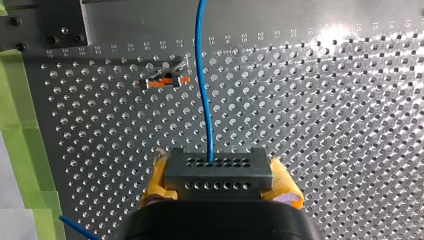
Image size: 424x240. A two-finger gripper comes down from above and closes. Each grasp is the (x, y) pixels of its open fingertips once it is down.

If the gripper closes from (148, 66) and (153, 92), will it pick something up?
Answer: Yes

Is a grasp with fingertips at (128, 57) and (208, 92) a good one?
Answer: Yes

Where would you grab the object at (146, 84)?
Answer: [[166, 60], [168, 96]]

